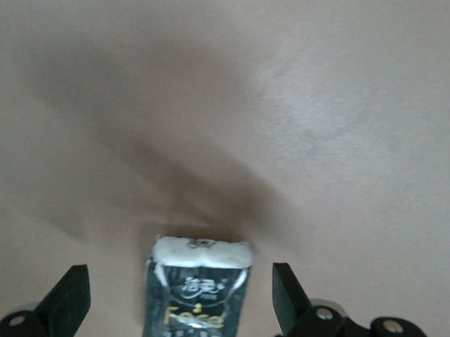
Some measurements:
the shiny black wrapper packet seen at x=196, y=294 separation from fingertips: 1.4 cm
